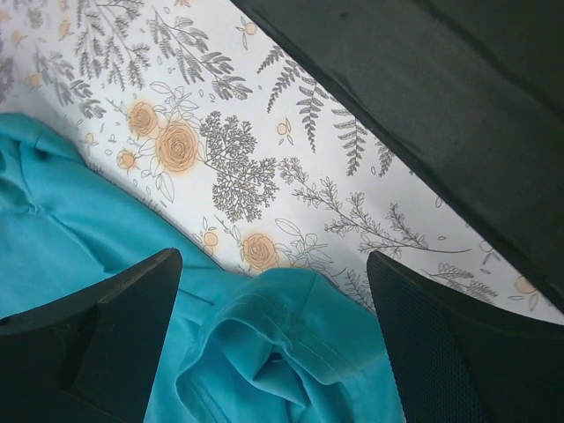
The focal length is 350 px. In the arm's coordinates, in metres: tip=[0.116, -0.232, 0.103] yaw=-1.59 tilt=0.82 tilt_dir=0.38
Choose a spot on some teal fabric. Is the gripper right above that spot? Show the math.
Teal fabric: at (269, 352)
Spot straight below the gripper: (326, 224)
Offset right in the picture ≈ -0.025 m
Offset up in the picture ≈ -0.079 m
Picture right, in the arm's axes = (cos(yaw), sin(yaw)) = (cos(-1.59), sin(-1.59)) = (-0.019, -1.000)
Picture up, in the arm's axes = (-sin(yaw), cos(yaw)) = (1.000, -0.019)
Move = offset right × picture right + offset up × picture up = -0.025 × (-0.019, -1.000) + (-0.079) × (1.000, -0.019) = (-0.079, 0.027) m
New position = tip + move = (0.116, -0.232) + (-0.079, 0.027) = (0.037, -0.205) m
Distance to move = √((-0.079)² + 0.027²) = 0.083 m
Lined up (within 0.02 m)? 0.083 ≥ 0.02, so no
